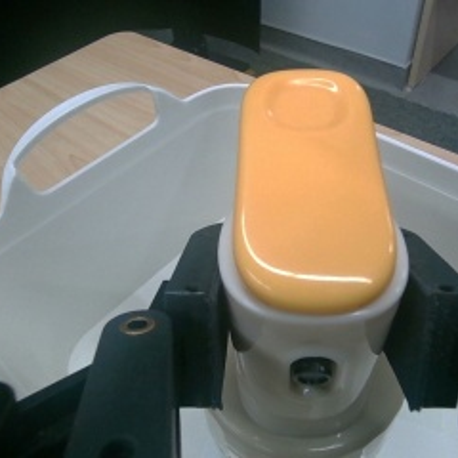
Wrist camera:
(1) hey, in this photo is the white plastic tub at (63, 262) on the left or right side of the orange flip lid at (313, 224)?
Solution: left
(2) If a person carried the orange flip lid at (313, 224) to the white plastic tub at (63, 262), would they be moving it farther from the camera or closer to the camera?
Solution: farther
(3) Is the orange flip lid at (313, 224) less than 0.01 m wide from edge to edge? Reply YES or NO.
Solution: NO
